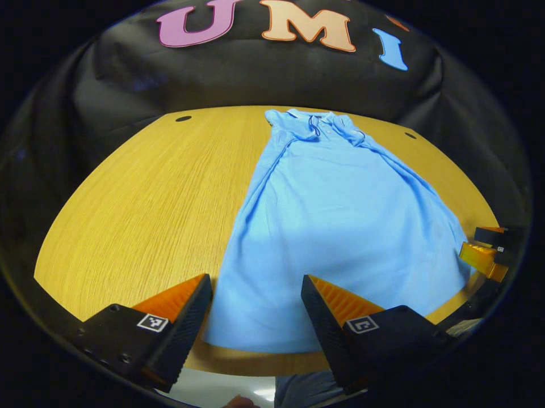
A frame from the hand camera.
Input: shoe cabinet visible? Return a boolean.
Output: False
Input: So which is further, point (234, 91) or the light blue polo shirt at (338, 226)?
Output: point (234, 91)
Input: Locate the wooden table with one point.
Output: (139, 204)
